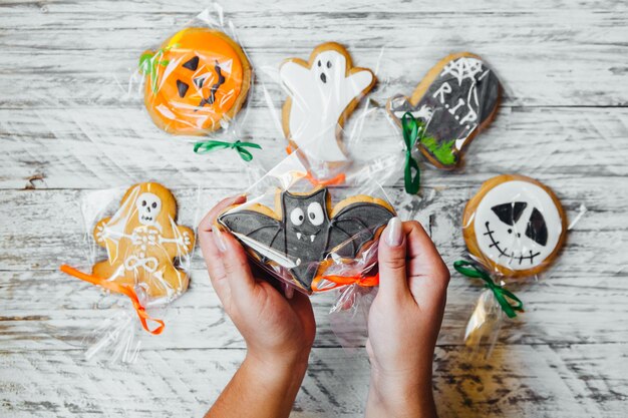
Is the width of the white skull cookie at (144, 243) above 200 millimetres?
no

need width of the green ribbon at (410, 142)
Tell me briefly.
Probably around 7 millimetres.

How far away from the viewer does the white skull cookie at (144, 243) sit? Tell me briefly.
Looks like 727 millimetres.

Work out how far the green ribbon at (410, 142) is from the white skull cookie at (144, 243). Tell me briefly.
My estimate is 231 millimetres.

The white ghost cookie at (321, 100) — real length? Tell me briefly.
96 millimetres.

